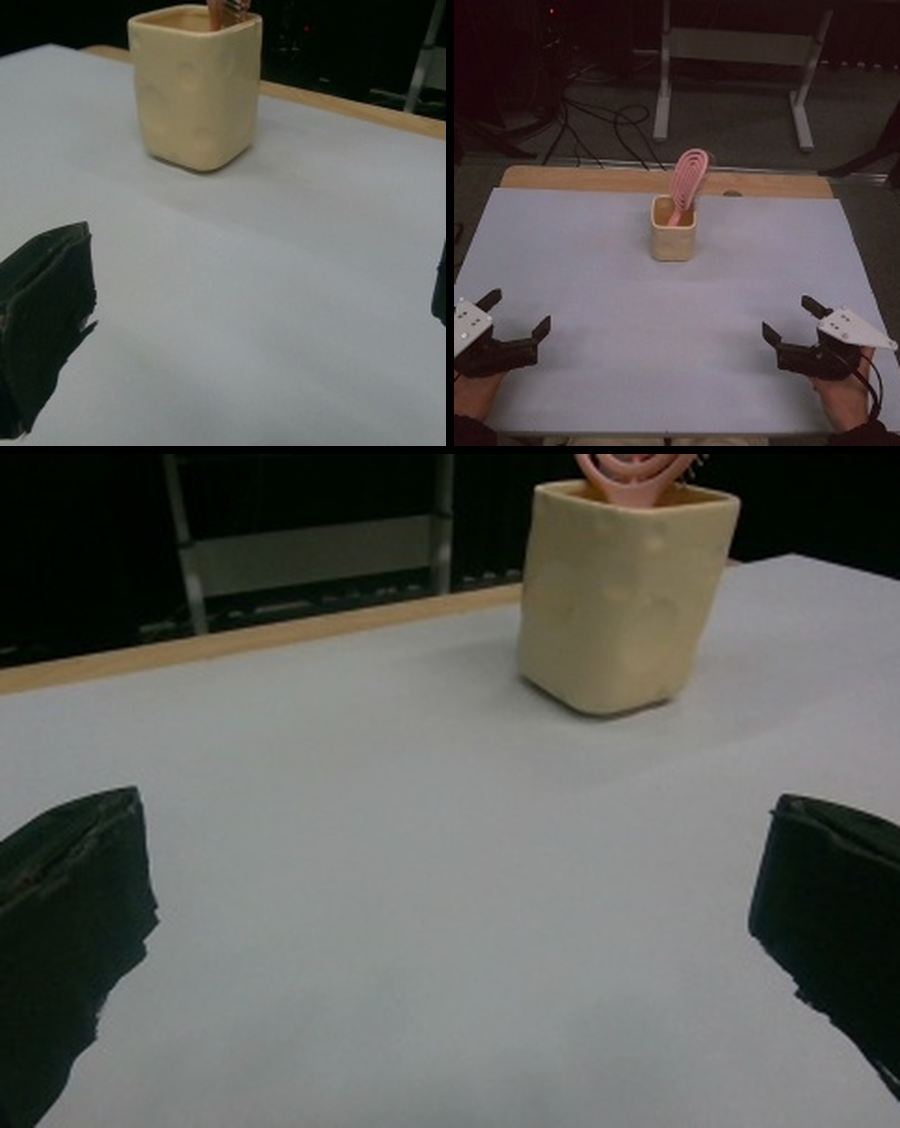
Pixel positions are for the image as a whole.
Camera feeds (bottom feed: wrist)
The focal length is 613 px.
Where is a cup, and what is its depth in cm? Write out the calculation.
Position in the image: (626, 590)
Edge pixels: (606, 713), (635, 507)
Span in pixels = √((635 − 606)² + (713 − 507)²) = 208 px
Actual span ≈ 10.4 cm
Depth = focal length × actual span ÷ span in pixels = 613 × 10.4 ÷ 208 = 30.6 cm
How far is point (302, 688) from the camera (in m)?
0.38
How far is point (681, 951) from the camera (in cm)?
21.0
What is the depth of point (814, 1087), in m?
0.17
